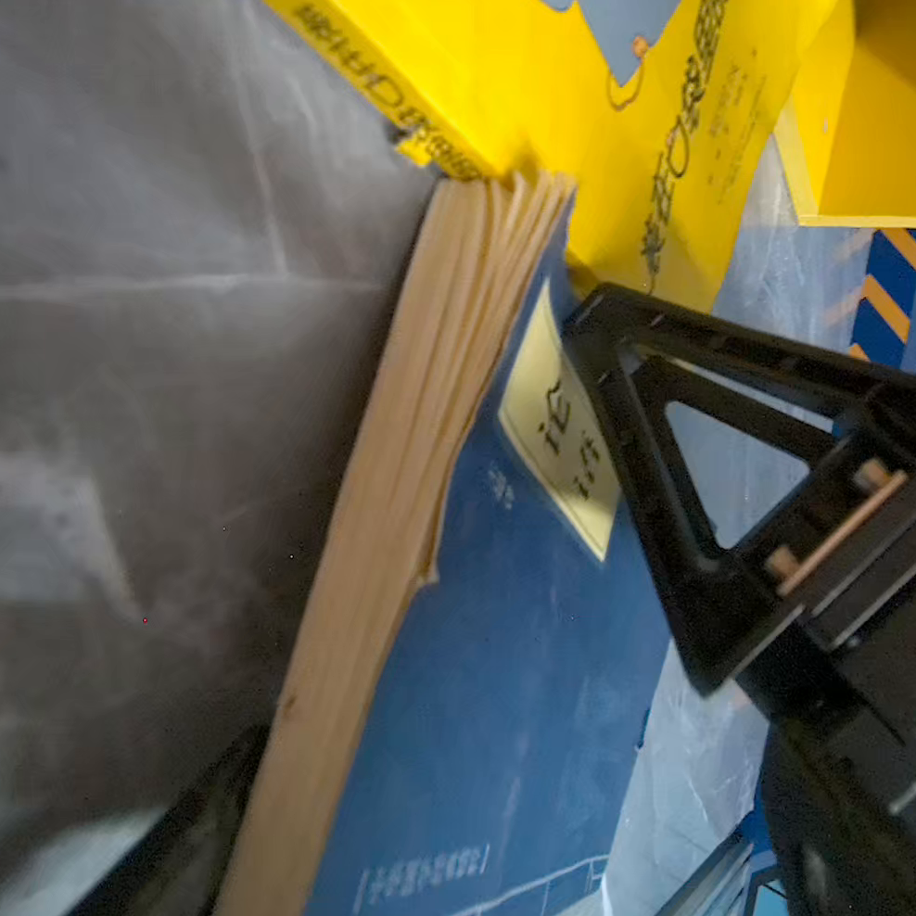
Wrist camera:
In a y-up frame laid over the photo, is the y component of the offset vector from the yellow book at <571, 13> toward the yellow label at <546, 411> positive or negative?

negative

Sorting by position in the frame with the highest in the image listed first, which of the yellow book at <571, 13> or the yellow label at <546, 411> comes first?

the yellow book

